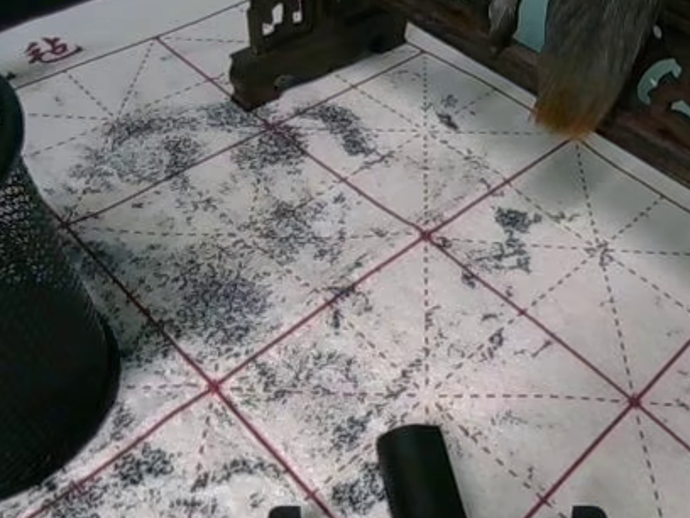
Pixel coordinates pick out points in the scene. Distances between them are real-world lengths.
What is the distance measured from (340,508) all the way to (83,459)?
3.15 inches

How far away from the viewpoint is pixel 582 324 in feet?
0.775

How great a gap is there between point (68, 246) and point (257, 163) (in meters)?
0.084

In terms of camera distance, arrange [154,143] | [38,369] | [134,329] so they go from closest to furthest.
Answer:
[38,369]
[134,329]
[154,143]

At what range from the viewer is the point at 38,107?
325 millimetres

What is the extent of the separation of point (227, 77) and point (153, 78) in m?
0.036

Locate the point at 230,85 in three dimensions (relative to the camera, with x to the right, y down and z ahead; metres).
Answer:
(-0.055, -0.084, 0.338)

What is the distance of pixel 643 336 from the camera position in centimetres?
23.2

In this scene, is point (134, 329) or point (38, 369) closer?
point (38, 369)

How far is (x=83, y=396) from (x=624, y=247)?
8.10 inches

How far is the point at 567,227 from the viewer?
0.886ft

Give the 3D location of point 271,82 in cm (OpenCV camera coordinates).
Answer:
(-3.4, -8.2, 32.4)

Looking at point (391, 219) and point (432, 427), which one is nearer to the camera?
point (432, 427)

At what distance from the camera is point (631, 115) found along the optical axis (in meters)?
0.220

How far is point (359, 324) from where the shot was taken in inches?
9.36

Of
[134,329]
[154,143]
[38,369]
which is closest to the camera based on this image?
[38,369]

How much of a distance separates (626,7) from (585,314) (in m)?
0.108

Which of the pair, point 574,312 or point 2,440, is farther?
point 574,312

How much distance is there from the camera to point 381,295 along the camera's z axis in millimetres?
246

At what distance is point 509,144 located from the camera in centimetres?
30.5

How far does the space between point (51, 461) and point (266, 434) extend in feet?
0.206

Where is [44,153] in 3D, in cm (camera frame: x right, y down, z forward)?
(-12.8, -4.5, 30.3)

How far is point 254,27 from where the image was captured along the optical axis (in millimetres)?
307
